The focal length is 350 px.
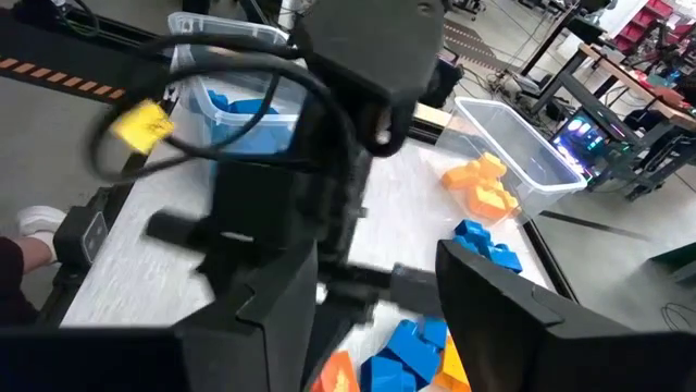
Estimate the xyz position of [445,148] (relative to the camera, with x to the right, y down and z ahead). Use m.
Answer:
(0.212, -0.096, 0.761)

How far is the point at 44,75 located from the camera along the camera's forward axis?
1.686 metres

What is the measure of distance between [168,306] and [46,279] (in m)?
0.120

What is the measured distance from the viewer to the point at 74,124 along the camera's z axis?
61.68 inches

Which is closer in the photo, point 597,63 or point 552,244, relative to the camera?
point 552,244

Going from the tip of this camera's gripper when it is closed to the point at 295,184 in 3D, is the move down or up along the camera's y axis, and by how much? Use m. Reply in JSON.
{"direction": "up", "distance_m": 0.023}

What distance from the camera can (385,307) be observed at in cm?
48.0

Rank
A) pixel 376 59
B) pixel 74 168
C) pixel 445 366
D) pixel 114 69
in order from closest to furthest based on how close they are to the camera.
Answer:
pixel 376 59 → pixel 445 366 → pixel 74 168 → pixel 114 69

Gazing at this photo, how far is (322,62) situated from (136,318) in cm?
34.1

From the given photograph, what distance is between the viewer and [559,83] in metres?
3.545

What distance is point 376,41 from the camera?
0.156 m

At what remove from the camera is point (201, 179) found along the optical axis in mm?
513

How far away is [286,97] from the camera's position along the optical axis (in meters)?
0.705

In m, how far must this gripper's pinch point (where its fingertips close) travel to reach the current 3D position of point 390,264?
0.441

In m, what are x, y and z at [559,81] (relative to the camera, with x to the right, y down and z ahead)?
(2.147, -1.133, 3.540)

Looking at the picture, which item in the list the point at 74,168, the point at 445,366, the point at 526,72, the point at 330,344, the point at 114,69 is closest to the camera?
the point at 330,344

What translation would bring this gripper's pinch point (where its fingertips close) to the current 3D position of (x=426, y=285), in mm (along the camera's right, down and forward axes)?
(33, 32, 84)

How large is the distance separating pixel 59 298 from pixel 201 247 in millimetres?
254

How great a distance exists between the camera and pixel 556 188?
0.581 m

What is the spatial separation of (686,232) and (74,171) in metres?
4.783

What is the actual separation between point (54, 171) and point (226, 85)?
113.0 cm

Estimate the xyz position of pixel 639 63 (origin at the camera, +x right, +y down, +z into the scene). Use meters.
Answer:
(2.745, -1.213, 3.277)

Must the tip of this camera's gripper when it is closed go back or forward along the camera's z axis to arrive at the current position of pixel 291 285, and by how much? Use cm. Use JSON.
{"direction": "back", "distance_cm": 3.7}

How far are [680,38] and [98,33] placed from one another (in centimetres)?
449.4

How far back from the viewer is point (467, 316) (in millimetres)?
89

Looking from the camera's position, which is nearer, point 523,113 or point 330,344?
point 330,344
